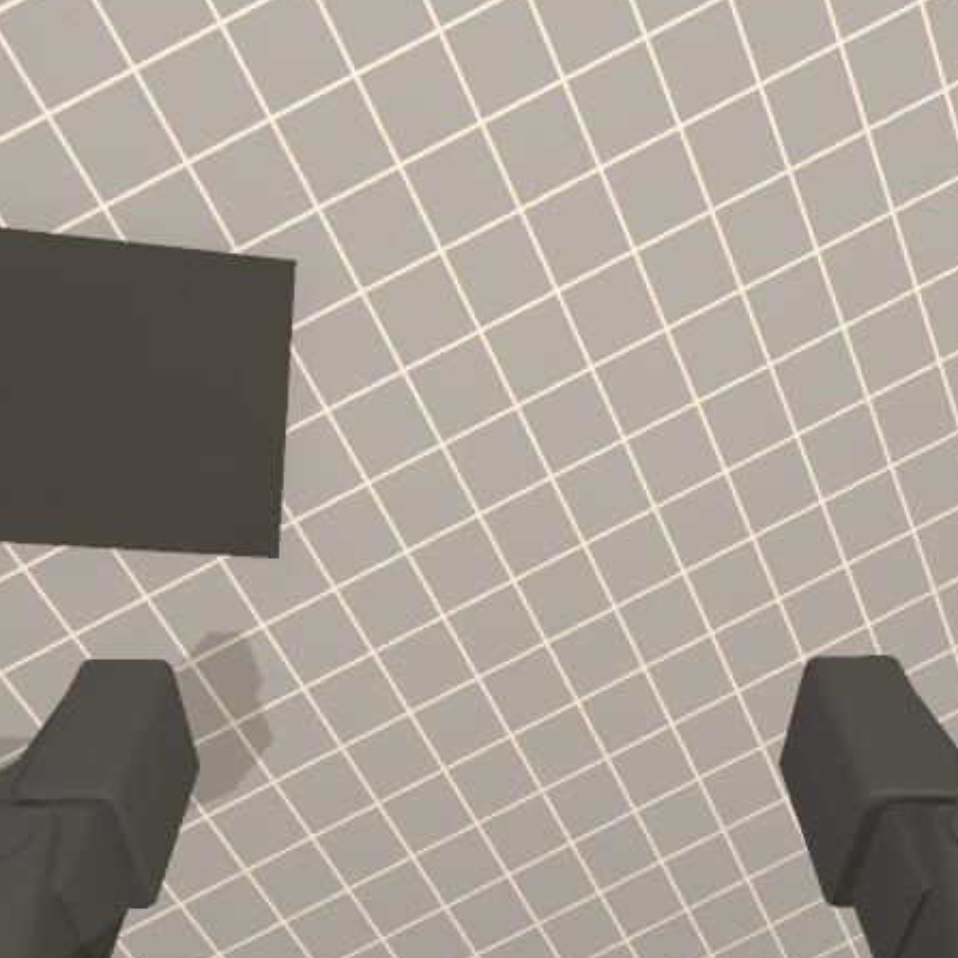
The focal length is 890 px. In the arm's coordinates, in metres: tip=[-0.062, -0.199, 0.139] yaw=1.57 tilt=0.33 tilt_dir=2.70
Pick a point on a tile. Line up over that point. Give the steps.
Tile: pixel (121, 392)
Spot straight below the gripper: (406, 417)
Offset right in the image ≈ -0.078 m
Offset up in the image ≈ 0.011 m
Image right, in the arm's axes = (cos(yaw), sin(yaw)) = (cos(1.57), sin(1.57)) = (0.001, 1.000)
Image up, in the arm's axes = (-sin(yaw), cos(yaw)) = (-1.000, 0.001)
Move = offset right × image right + offset up × image up = -0.078 × (0.001, 1.000) + 0.011 × (-1.000, 0.001) = (-0.011, -0.078) m
New position = tip + move = (-0.062, -0.199) + (-0.011, -0.078) = (-0.073, -0.277) m
Distance to move = √((-0.011)² + (-0.078)²) = 0.079 m
Lined up already (within 0.02 m)? 0.079 ≥ 0.02, so no
